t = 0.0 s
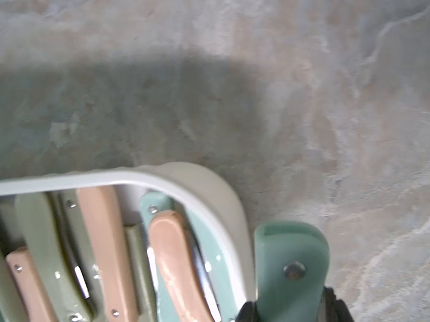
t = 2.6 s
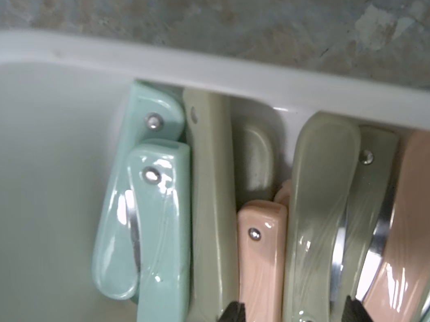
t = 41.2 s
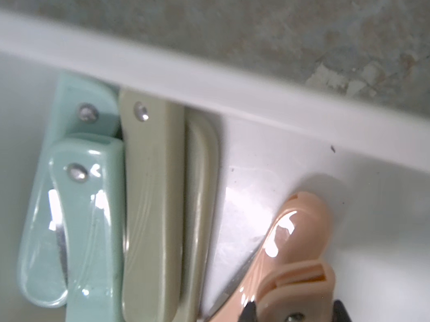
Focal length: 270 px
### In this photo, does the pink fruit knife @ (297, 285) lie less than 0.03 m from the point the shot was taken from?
no

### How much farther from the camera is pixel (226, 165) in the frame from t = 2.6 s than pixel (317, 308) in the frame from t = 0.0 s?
0.029 m

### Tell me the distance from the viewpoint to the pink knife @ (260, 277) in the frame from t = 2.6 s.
0.113 m

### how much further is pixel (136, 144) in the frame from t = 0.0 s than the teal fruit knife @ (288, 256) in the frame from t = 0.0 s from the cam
0.126 m

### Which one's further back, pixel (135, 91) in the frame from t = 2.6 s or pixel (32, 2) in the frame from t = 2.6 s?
pixel (32, 2) in the frame from t = 2.6 s

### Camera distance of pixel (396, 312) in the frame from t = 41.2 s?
0.100 m

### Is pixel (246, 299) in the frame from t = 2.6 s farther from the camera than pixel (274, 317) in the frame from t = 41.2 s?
yes

